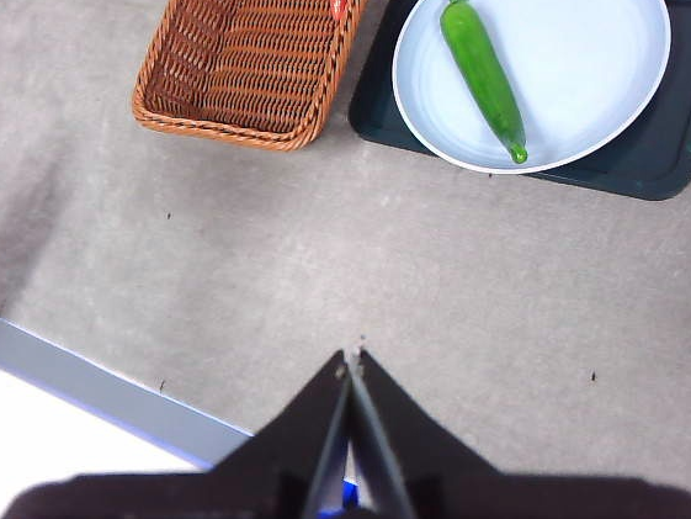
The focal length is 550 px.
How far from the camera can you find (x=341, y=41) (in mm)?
440

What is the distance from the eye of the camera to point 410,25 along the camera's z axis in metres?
0.456

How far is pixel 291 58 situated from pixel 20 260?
355 millimetres

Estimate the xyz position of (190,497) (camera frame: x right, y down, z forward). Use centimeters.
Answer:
(-1.5, 2.3, 5.5)

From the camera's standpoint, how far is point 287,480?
0.061 metres

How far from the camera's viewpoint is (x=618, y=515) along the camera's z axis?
0.053m

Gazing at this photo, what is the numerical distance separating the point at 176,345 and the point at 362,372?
415 millimetres

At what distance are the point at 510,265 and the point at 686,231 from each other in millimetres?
117

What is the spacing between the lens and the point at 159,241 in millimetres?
533

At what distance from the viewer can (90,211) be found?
57.4 cm

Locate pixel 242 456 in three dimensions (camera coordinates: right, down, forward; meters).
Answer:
(-0.015, 0.029, 0.083)

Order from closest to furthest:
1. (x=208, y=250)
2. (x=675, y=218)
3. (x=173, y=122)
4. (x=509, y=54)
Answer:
(x=675, y=218)
(x=509, y=54)
(x=173, y=122)
(x=208, y=250)

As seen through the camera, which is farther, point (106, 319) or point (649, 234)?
point (106, 319)

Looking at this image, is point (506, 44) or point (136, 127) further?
point (136, 127)

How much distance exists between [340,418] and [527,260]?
336 millimetres

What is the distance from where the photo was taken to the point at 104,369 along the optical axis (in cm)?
51.9

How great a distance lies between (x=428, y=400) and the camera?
409 mm

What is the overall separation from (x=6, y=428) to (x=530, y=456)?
484 millimetres

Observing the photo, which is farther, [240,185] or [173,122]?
[240,185]

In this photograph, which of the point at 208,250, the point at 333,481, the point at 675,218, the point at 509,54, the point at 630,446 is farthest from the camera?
the point at 208,250

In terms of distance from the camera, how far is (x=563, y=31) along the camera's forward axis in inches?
16.90

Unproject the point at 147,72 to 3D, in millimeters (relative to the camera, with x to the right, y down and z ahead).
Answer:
(-178, -169, 504)

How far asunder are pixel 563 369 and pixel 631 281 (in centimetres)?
7.6
